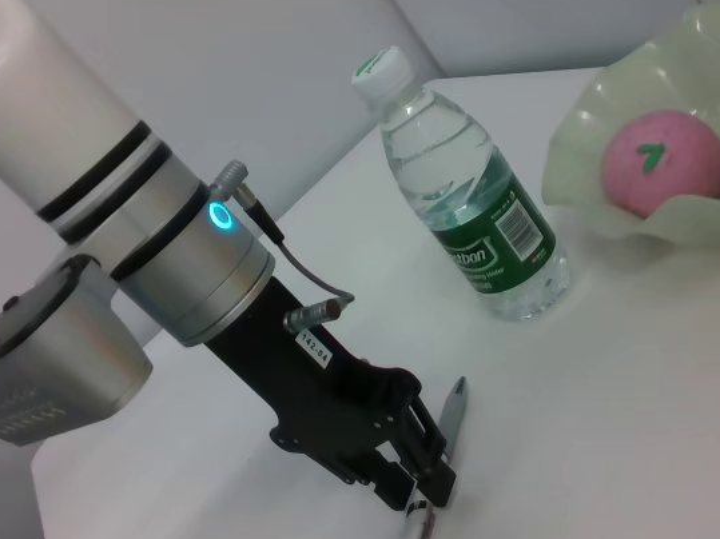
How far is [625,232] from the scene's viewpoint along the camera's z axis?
1.375ft

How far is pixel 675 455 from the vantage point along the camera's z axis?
35.4 centimetres

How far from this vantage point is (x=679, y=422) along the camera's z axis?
0.36 meters

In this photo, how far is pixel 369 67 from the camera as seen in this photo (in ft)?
1.40

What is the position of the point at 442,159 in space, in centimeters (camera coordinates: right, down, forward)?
(4.5, -6.0, 43.5)

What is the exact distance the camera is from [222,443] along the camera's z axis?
0.61 m

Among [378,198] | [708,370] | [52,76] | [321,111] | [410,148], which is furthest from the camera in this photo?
[321,111]

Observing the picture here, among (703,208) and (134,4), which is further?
(134,4)

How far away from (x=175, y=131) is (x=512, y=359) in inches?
20.41

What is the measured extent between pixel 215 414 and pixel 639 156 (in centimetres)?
38.3

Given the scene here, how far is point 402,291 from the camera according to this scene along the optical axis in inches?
24.09

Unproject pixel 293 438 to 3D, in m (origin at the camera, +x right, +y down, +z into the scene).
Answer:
(-0.032, 0.082, 0.392)

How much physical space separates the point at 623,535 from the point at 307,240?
0.52 meters

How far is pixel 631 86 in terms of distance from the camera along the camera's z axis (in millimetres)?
530

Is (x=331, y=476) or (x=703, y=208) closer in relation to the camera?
(x=703, y=208)

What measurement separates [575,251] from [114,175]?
304mm

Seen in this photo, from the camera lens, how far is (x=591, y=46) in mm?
701
